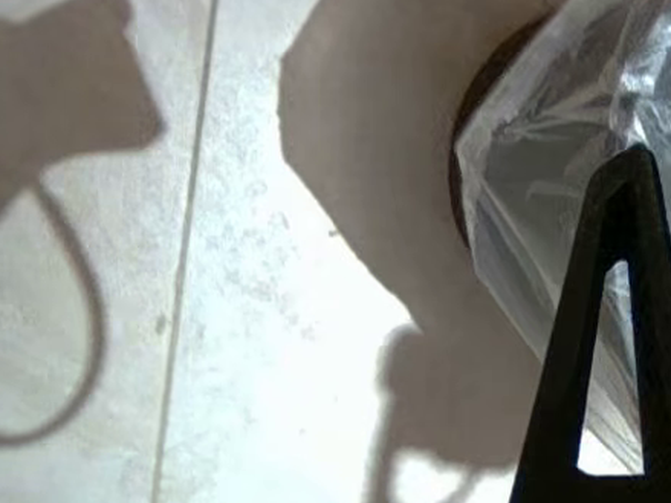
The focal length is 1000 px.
**Question:** Estimate how far from the lens the spot at pixel 349,210 is.
**Answer:** about 0.571 meters

**Question:** Estimate how far from the lens the spot at pixel 69,483 is.
**Answer:** about 0.564 meters

**Question:** Estimate how far from the lens the spot at pixel 408,237 is.
**Answer:** about 0.579 meters

**Question:** Estimate how far from the lens the spot at pixel 35,350 is.
**Answer:** about 0.553 meters

**Question:** Estimate how far from the lens the spot at pixel 219,485 is.
**Answer:** about 0.578 meters

**Question:** Estimate how far from the lens the spot at pixel 422,80 is.
**Answer:** about 0.568 meters

